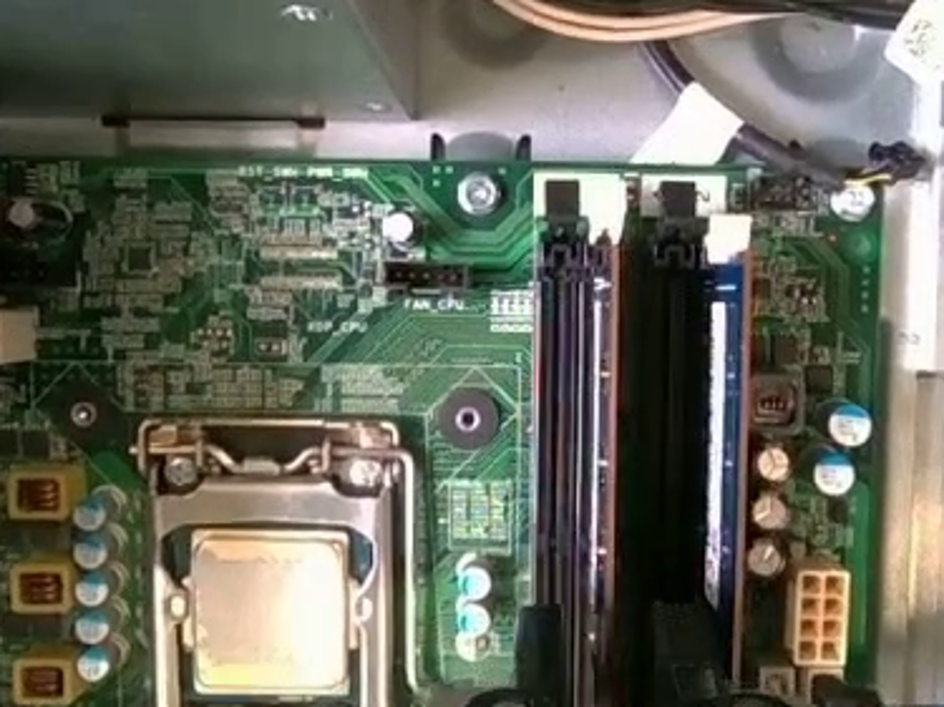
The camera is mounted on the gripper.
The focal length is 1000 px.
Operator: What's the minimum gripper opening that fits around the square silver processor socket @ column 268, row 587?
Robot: roughly 0.030 meters
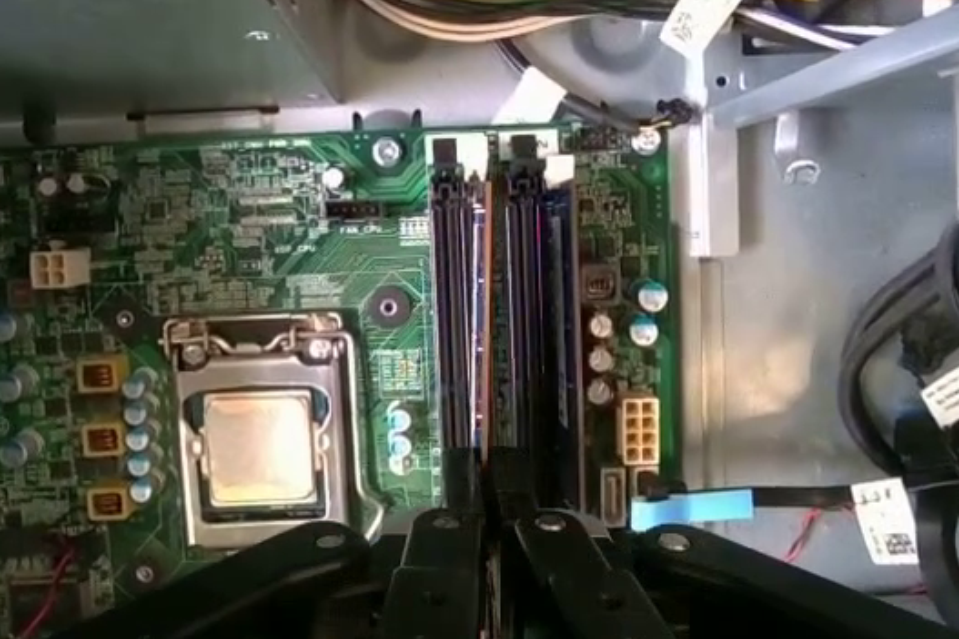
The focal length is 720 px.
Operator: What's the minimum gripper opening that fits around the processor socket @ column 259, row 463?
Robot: roughly 0.031 meters
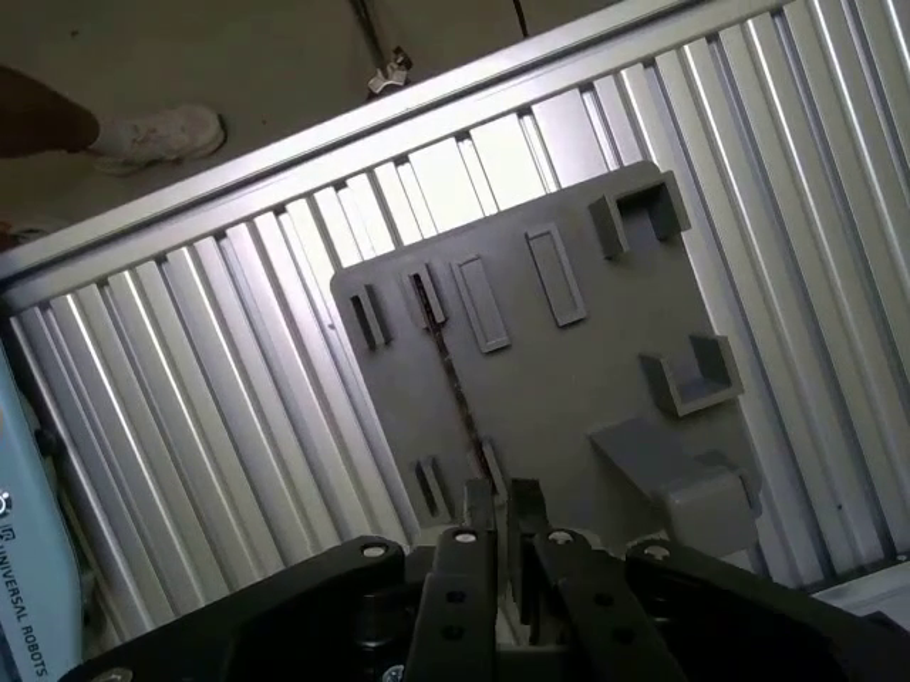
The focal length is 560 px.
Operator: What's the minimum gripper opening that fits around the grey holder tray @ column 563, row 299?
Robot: roughly 0.199 meters
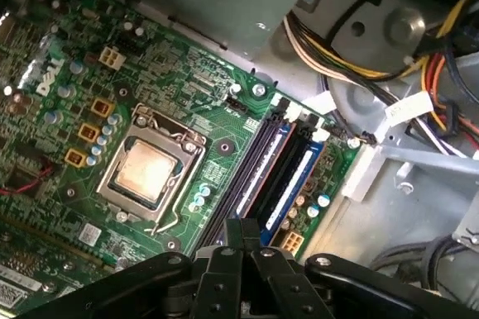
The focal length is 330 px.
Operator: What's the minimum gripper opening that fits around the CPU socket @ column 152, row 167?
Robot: roughly 0.050 meters
